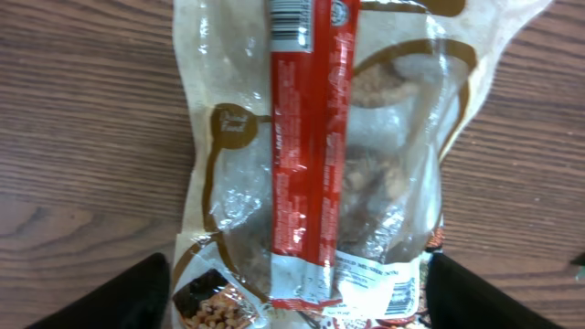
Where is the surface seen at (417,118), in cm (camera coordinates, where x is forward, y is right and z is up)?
(12.2, 5.1, 1.9)

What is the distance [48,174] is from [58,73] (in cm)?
5.4

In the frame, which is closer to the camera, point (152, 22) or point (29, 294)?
point (152, 22)

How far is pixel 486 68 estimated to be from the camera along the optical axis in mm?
129

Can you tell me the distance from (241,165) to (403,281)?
3.85 inches

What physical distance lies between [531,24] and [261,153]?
13.4 cm

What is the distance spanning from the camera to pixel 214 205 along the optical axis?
0.14 metres

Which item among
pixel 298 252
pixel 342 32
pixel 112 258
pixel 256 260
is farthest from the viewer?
pixel 112 258

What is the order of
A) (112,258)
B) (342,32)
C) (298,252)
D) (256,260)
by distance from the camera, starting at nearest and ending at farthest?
(342,32) → (298,252) → (256,260) → (112,258)

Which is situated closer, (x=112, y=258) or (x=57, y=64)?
(x=57, y=64)

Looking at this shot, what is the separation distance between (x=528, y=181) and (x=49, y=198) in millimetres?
260

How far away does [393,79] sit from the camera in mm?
115

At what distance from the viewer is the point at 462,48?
0.11 metres

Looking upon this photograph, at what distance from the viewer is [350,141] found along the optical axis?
127mm

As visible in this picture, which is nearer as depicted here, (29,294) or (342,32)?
(342,32)

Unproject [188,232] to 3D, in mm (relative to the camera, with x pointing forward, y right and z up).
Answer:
(147, -52, -33)

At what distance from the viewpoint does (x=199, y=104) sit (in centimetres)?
13.7

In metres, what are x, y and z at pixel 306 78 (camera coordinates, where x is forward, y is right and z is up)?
(0.104, 0.005, 0.030)

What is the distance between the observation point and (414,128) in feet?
0.41

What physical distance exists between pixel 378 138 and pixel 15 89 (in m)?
0.17

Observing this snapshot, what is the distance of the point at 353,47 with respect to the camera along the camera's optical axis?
0.334 feet

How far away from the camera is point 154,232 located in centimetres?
16.9

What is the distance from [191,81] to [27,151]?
98 mm
